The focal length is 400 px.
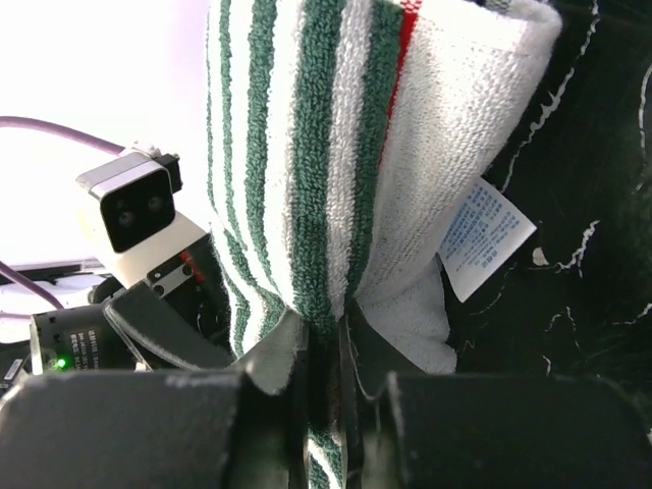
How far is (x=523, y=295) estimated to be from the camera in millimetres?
133

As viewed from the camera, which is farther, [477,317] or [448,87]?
[477,317]

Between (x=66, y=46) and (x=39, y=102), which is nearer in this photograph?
(x=66, y=46)

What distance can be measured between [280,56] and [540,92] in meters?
0.078

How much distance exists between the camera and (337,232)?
0.111 m

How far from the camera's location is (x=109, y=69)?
0.528m

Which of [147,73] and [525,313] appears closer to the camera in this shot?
[525,313]

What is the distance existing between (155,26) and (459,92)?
0.537 meters

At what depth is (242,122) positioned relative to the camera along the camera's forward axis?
0.363 ft

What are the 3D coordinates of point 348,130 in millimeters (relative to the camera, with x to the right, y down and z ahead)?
(5, -30, 100)

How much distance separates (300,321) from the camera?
4.38 inches

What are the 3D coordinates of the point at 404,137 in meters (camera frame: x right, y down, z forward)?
(0.020, -0.030, 0.108)

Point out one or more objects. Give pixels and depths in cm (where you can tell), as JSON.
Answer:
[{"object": "cloth", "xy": [331, 341]}, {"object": "white care tag", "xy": [487, 235], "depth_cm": 14.8}, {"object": "towel", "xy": [326, 153], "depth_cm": 10.2}]

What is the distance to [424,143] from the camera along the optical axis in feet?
0.353

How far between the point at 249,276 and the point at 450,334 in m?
0.097

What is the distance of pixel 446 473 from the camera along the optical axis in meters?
0.032

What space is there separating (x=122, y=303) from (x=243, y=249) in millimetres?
94

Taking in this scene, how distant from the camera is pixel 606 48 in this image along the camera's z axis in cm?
9.7
